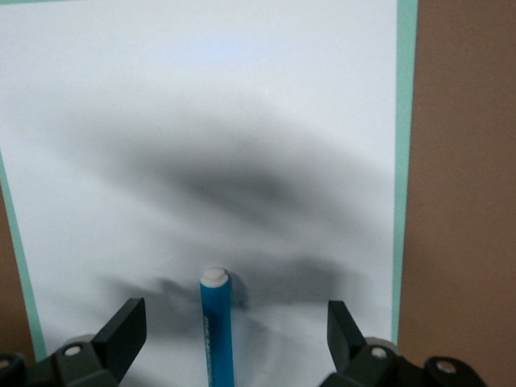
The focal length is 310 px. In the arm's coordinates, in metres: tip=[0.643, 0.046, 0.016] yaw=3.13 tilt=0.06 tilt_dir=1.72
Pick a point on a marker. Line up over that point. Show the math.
Marker: at (216, 326)
Spot straight below the gripper: (240, 291)
Error right in the picture ≈ -0.014 m
Error up in the picture ≈ -0.014 m
Picture right, in the arm's axes = (cos(yaw), sin(yaw)) = (cos(3.13), sin(3.13)) = (-1.000, 0.012)
Picture up, in the arm's axes = (-sin(yaw), cos(yaw)) = (-0.012, -1.000)
Move = error right × picture right + error up × picture up = -0.014 × (-1.000, 0.012) + (-0.014) × (-0.012, -1.000) = (0.014, 0.014) m
Target = tip + move = (0.643, 0.046) + (0.014, 0.014) = (0.657, 0.060) m
Distance to move = √(0.014² + 0.014²) = 0.01980 m
Already lined up (within 0.02 m)? 0.01980 < 0.02, so yes
